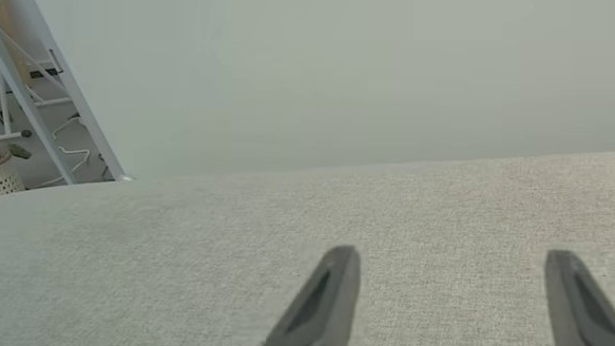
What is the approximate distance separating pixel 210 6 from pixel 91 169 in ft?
4.47

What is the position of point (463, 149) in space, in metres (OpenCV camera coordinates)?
(0.194, -0.031, 0.638)

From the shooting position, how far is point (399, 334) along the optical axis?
0.26 metres

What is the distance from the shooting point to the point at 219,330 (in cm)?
30.8

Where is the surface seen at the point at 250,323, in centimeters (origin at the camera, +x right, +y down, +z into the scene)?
(-3.2, 8.6, 30.7)

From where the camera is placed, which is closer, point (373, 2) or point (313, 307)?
point (313, 307)

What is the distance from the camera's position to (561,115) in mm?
563

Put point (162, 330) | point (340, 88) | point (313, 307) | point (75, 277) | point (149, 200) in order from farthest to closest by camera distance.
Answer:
point (340, 88)
point (149, 200)
point (75, 277)
point (162, 330)
point (313, 307)

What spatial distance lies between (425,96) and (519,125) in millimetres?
120

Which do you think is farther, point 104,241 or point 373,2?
point 373,2

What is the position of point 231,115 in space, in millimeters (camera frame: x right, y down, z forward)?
(-103, -79, 789)

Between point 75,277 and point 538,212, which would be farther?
point 75,277

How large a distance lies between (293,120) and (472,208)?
41.9 cm

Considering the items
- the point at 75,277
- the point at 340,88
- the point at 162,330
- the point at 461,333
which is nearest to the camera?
the point at 461,333

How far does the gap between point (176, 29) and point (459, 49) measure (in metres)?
0.38

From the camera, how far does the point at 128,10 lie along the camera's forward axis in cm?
78.4

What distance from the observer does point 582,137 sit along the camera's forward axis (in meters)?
0.56

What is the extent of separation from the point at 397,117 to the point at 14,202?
0.43m

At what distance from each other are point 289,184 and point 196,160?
1.390 ft

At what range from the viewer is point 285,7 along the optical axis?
668mm

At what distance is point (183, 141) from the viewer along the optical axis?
864 mm

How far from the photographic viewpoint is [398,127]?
2.198ft

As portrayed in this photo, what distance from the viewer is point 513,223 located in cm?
32.3
